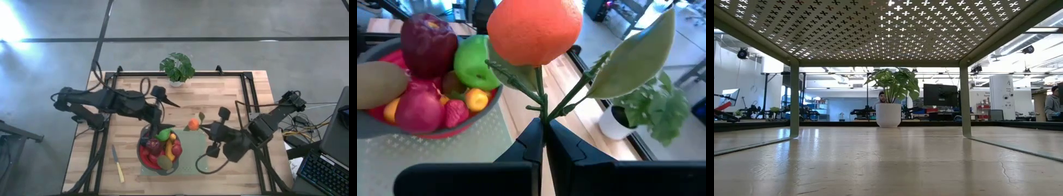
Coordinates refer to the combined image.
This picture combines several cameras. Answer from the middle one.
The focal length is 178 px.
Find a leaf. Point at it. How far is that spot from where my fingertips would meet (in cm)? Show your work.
Where the fingertips would meet: pixel (547, 127), depth ≈ 10.9 cm
Leaf: pixel (635, 54), depth ≈ 8.9 cm
Forward = object depth − fingertip depth = 8.9 − 10.9 = -2.0 cm
Right of the fingertips ≈ 4.3 cm
Down from the fingertips ≈ -4.0 cm
Straight-line distance = √(forward² + right² + down²) = √((-2.0)² + 4.3² + (-4.0)²) = 6.2 cm
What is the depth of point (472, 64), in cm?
22.7
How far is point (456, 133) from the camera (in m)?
0.289
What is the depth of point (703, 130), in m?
2.102
